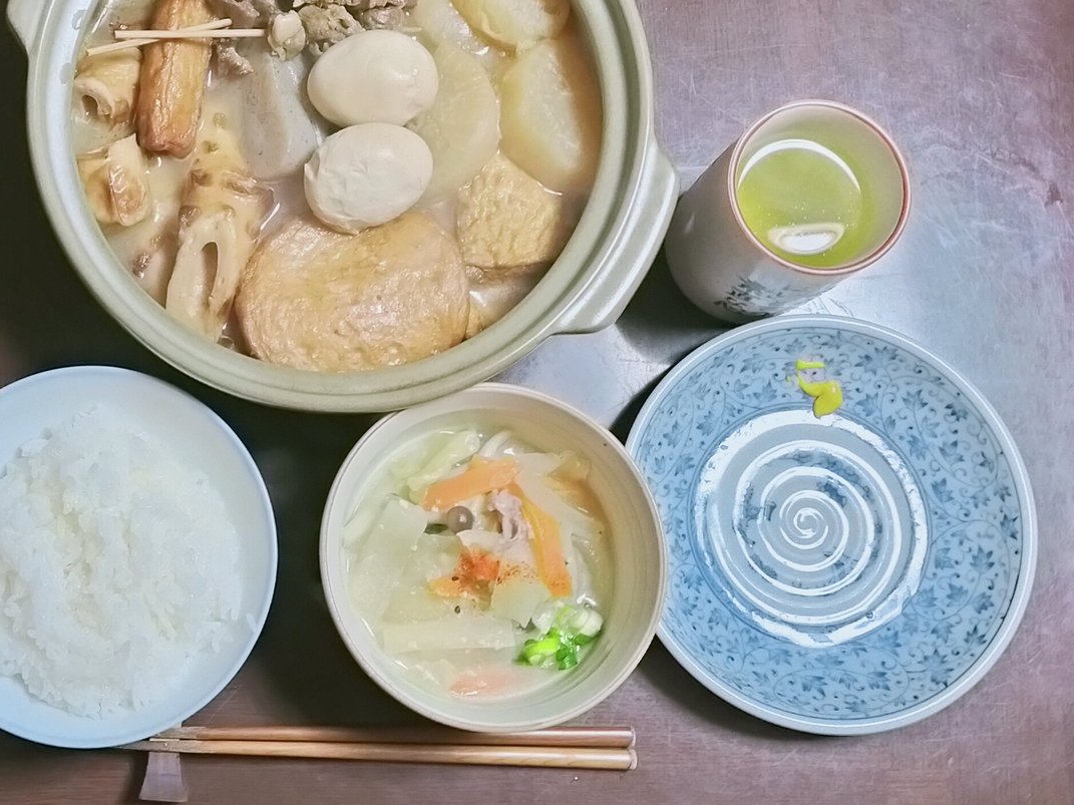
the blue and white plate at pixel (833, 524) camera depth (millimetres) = 674
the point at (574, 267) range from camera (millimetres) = 586
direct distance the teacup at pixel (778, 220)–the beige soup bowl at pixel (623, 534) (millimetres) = 139
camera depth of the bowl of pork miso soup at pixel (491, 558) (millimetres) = 634
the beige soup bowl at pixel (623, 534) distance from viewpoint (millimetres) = 635
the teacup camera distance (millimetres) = 635
